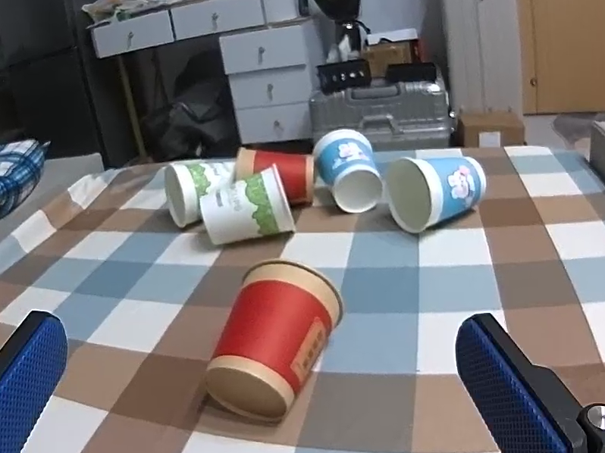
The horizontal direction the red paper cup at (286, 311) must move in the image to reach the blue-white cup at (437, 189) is right.
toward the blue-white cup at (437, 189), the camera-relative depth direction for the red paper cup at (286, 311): farther
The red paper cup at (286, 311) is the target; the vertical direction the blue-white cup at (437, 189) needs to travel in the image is down.
